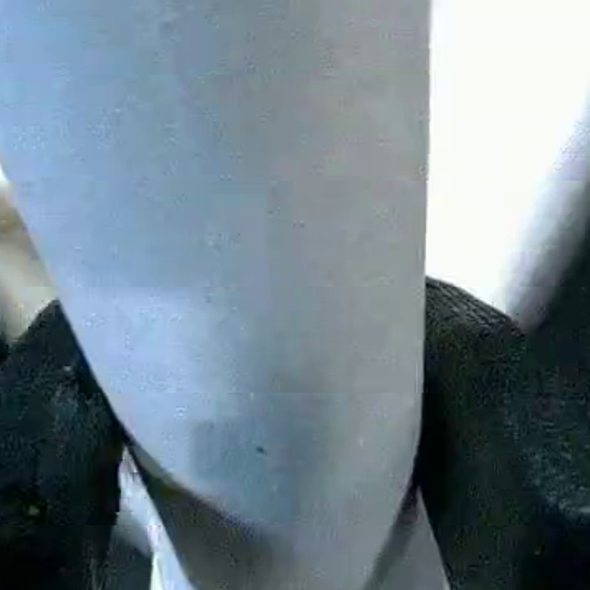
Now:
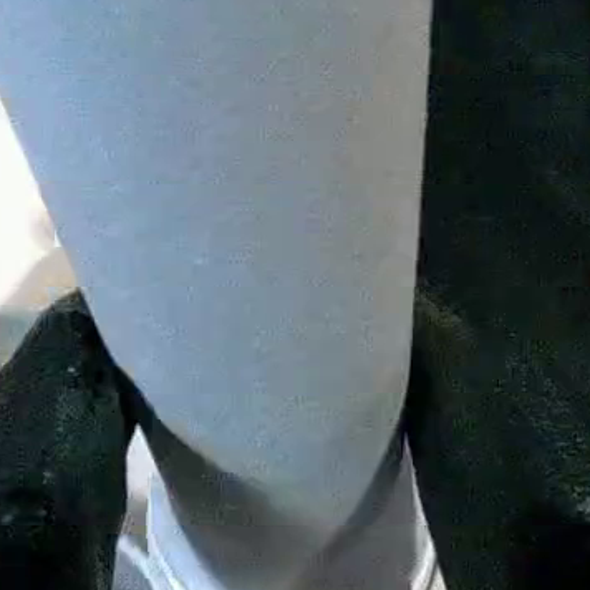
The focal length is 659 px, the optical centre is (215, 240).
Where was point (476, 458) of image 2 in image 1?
on the gripper
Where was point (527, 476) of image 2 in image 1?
on the gripper
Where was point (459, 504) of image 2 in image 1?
on the gripper
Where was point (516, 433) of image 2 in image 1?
on the gripper
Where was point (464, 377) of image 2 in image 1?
on the gripper
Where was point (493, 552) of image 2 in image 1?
on the gripper
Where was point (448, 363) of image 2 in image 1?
on the gripper
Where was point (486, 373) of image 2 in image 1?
on the gripper
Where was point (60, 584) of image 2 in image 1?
on the gripper
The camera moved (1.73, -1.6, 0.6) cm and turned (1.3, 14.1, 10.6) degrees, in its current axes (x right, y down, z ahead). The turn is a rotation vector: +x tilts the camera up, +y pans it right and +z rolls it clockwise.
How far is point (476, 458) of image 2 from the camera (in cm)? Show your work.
Same point in image 1: it moves with the camera, so can't triangulate
Depth ≈ 7.4 cm
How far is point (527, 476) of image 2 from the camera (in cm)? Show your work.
Same point in image 1: it moves with the camera, so can't triangulate
Depth ≈ 6.7 cm
